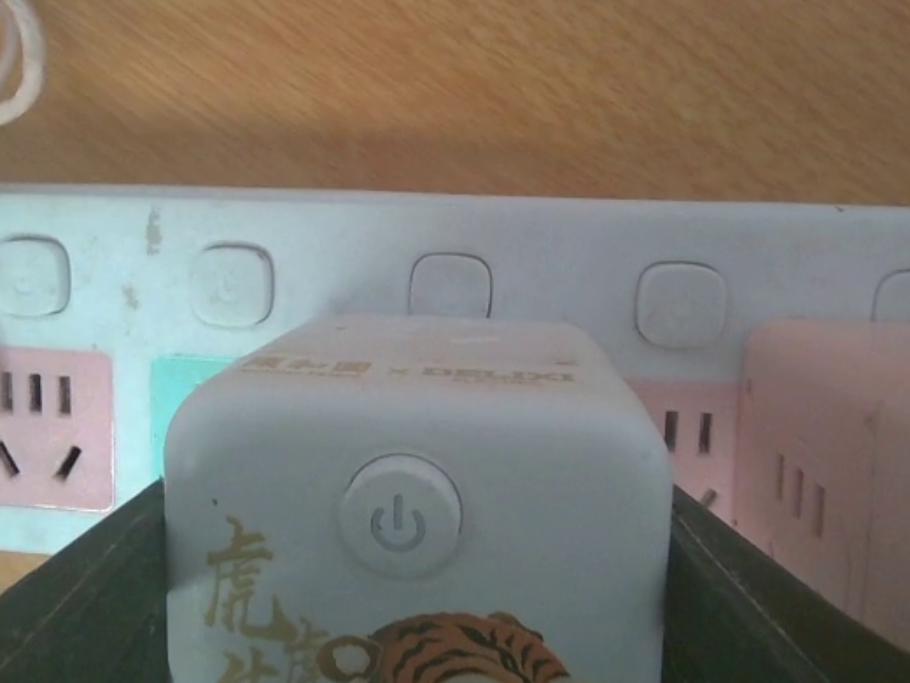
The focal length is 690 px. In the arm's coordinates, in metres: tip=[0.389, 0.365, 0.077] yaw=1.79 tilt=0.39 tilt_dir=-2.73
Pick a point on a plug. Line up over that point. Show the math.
Plug: at (413, 508)
Where the gripper would land: (412, 517)
Error right in the image ≈ 0.003 m
Error up in the image ≈ 0.012 m
Image right, in the arm's axes = (cos(yaw), sin(yaw)) = (cos(1.79), sin(1.79)) = (-0.217, 0.976)
Image up, in the arm's axes = (-sin(yaw), cos(yaw)) = (-0.976, -0.217)
Move = error right × image right + error up × image up = 0.003 × (-0.217, 0.976) + 0.012 × (-0.976, -0.217) = (-0.012, 0.000) m
Target = tip + move = (0.389, 0.365) + (-0.012, 0.000) = (0.377, 0.365) m
Distance to move = √((-0.012)² + 0.000²) = 0.012 m
Lined up to begin with (within 0.02 m)? 0.012 < 0.02, so yes
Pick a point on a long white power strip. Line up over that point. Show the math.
Long white power strip: at (553, 253)
Where the gripper would land: (412, 517)
Error right in the image ≈ 0.023 m
Error up in the image ≈ 0.035 m
Image right, in the arm's axes = (cos(yaw), sin(yaw)) = (cos(1.79), sin(1.79)) = (-0.217, 0.976)
Image up, in the arm's axes = (-sin(yaw), cos(yaw)) = (-0.976, -0.217)
Move = error right × image right + error up × image up = 0.023 × (-0.217, 0.976) + 0.035 × (-0.976, -0.217) = (-0.039, 0.015) m
Target = tip + move = (0.389, 0.365) + (-0.039, 0.015) = (0.350, 0.380) m
Distance to move = √((-0.039)² + 0.015²) = 0.042 m
Lined up to begin with (within 0.02 m)? 0.042 ≥ 0.02, so no
